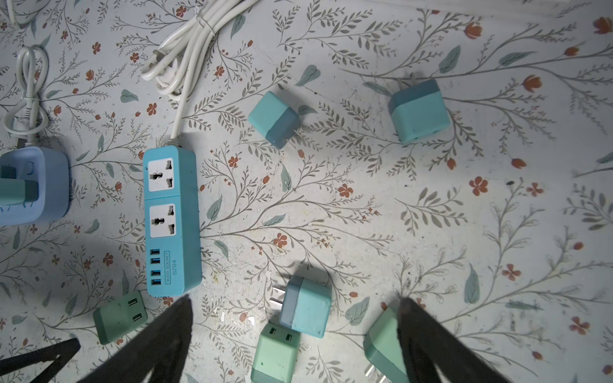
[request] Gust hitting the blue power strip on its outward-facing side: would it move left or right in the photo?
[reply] right
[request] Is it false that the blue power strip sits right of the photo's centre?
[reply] yes
